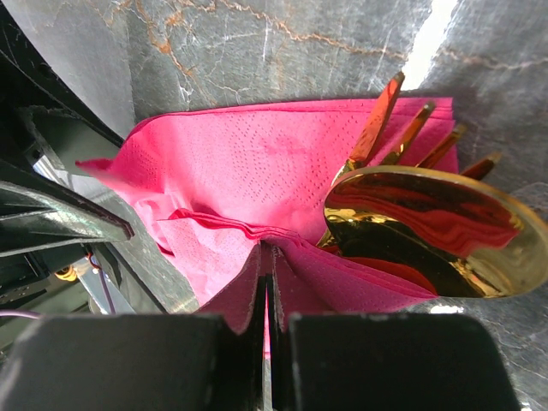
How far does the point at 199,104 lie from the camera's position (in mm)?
142

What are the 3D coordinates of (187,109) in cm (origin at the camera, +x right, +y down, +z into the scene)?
(-3.9, -4.4, 15.1)

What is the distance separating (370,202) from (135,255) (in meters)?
0.322

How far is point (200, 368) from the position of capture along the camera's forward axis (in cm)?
3.1

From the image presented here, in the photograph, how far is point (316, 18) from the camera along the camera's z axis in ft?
0.285

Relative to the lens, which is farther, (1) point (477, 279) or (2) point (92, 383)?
(1) point (477, 279)

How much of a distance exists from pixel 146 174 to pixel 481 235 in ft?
0.546

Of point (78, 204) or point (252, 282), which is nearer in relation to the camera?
point (252, 282)

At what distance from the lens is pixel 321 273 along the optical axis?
117 millimetres

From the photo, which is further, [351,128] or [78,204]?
[78,204]

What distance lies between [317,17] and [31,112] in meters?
0.169

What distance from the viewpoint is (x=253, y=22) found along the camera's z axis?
0.102 metres

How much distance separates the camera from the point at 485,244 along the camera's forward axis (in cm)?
7.0

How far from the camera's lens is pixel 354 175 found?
83 millimetres

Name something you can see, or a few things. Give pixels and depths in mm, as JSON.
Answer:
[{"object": "utensils", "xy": [428, 223], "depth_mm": 77}]

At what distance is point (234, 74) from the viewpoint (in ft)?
0.389

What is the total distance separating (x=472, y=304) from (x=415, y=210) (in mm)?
39

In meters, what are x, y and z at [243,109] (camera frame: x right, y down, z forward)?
(-0.011, -0.035, 0.122)
